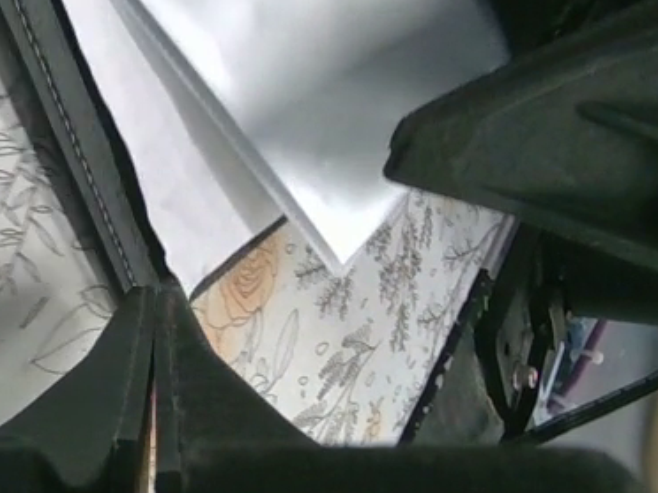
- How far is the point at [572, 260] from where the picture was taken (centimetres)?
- It's about 40.4 cm away.
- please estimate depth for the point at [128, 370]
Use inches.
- Roughly 3.8 in.
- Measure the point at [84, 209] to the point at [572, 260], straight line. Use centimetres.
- roughly 30.6 cm
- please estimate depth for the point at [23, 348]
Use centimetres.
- Estimated at 13.7 cm.
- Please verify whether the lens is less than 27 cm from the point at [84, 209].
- Yes
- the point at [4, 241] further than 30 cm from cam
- No
